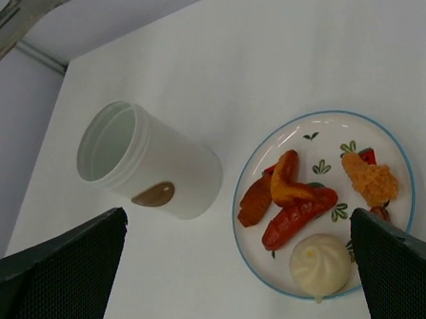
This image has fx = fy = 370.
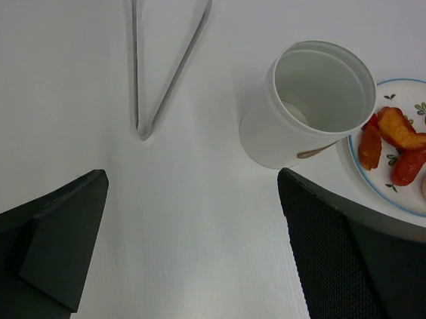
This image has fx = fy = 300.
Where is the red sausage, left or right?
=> right
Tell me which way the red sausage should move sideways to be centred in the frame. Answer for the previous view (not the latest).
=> left
